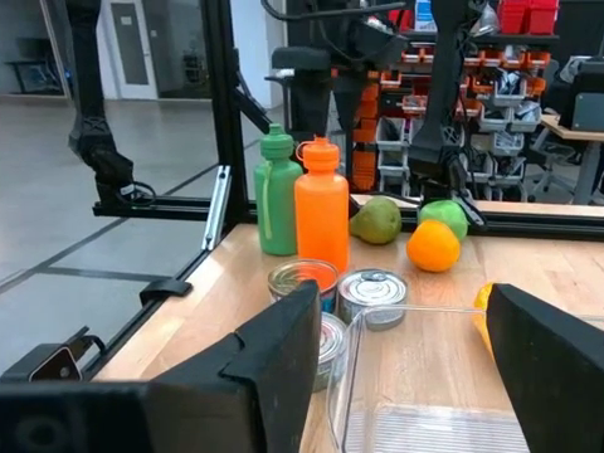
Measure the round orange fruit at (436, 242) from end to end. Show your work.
Real size: about 7.1 cm
Edges: (419, 268), (448, 227)
Size in the image = sqrt((448 - 419)^2 + (268 - 227)^2) = 50 px
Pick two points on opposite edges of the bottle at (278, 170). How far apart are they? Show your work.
Real size: about 19.1 cm
Edges: (278, 125), (278, 254)
Size in the image = 254 - 125 = 129 px
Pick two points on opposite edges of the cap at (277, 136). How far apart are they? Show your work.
Real size: about 4.9 cm
Edges: (277, 123), (277, 157)
Size in the image = 157 - 123 = 34 px
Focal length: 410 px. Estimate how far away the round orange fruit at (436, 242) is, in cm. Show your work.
Distance from the camera = focal length * real size / size in the image = 410 * 7.1 / 50 = 58.2 cm
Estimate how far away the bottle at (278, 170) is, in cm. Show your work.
Distance from the camera = focal length * real size / size in the image = 410 * 19.1 / 129 = 60.7 cm
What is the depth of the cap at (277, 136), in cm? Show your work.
Distance from the camera = focal length * real size / size in the image = 410 * 4.9 / 34 = 59.1 cm
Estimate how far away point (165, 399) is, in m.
0.038
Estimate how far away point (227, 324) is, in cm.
47.2
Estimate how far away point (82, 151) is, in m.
0.686
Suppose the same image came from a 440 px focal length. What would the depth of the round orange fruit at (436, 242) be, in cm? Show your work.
Distance from the camera = focal length * real size / size in the image = 440 * 7.1 / 50 = 62.5 cm
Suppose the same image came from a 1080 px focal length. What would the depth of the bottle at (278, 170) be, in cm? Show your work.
Distance from the camera = focal length * real size / size in the image = 1080 * 19.1 / 129 = 159.9 cm
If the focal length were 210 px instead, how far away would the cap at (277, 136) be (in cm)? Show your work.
Distance from the camera = focal length * real size / size in the image = 210 * 4.9 / 34 = 30.3 cm
